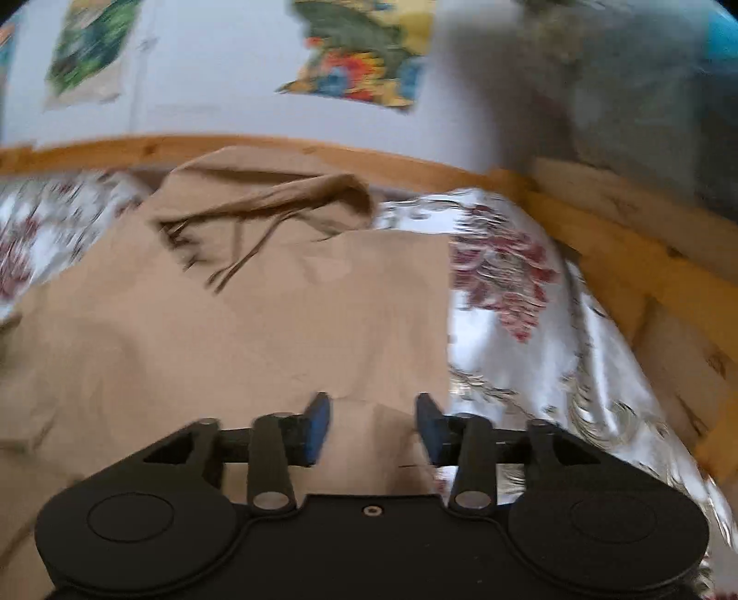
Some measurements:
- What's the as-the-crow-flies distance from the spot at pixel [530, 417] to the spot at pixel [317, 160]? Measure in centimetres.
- Around 41.2 cm, point to point.
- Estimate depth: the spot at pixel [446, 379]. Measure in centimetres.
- Depth: 23.5 cm.
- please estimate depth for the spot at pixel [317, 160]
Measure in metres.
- Estimated at 0.443 m.
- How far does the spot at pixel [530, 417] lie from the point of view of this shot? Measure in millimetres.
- Approximately 245 mm.
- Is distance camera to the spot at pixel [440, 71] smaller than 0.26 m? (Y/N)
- N
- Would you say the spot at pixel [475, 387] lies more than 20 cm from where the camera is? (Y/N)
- Y
